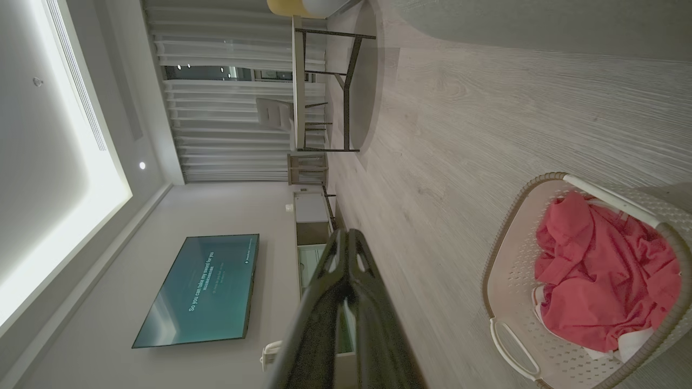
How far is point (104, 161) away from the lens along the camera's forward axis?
10.640 ft

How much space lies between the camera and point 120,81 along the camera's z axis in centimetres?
342.5

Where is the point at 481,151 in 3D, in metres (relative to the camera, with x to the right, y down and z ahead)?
(0.364, -0.112, 0.706)

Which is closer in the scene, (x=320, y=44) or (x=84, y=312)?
(x=84, y=312)

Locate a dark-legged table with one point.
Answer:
[325, 86]

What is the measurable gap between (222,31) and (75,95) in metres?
1.895

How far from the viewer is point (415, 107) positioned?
108.0 cm

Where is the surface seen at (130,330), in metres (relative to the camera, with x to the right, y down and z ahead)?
(-1.787, 1.139, 2.173)

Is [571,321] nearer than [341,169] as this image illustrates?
Yes

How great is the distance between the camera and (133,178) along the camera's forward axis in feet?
11.671

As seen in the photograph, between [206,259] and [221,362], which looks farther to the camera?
[206,259]

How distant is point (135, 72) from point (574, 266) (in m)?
4.866

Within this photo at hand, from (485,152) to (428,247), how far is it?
45.9 centimetres

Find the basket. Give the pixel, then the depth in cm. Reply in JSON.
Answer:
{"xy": [513, 280], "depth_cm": 48.6}

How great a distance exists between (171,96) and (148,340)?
3365 millimetres

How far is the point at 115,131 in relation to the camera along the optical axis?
3.294 m

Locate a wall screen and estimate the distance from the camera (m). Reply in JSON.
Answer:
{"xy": [200, 289], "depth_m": 2.426}

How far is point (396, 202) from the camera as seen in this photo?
1.327m

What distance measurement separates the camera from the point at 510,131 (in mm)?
611

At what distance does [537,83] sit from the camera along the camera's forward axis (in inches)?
20.86
